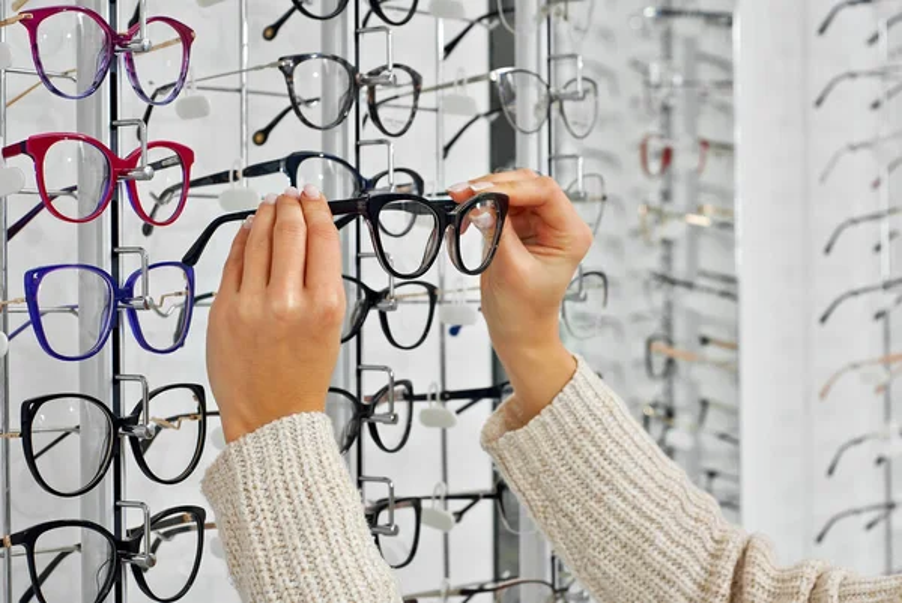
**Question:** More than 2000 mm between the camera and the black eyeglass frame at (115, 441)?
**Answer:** No

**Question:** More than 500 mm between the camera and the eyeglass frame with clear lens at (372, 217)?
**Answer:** Yes

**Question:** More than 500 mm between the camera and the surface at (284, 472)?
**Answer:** Yes

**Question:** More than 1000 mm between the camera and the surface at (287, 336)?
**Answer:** No

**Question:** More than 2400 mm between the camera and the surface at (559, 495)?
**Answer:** No

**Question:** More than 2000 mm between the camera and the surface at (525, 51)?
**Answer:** No

